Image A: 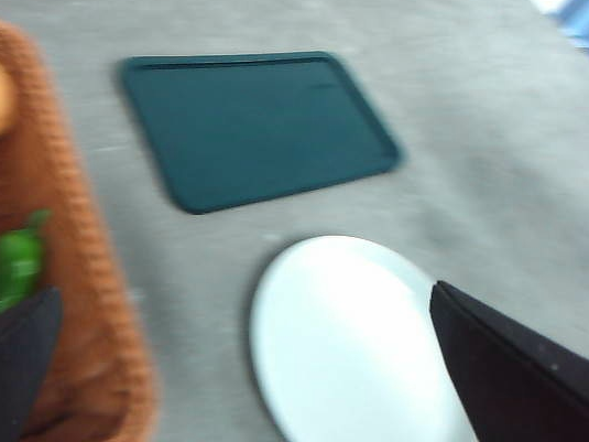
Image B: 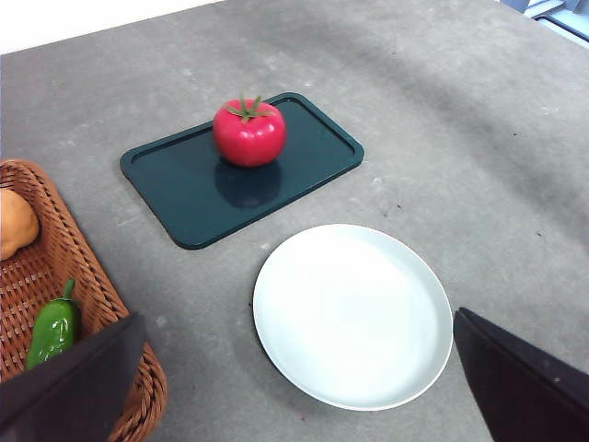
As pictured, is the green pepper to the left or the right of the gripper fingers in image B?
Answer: left
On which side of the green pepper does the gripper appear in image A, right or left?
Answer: right
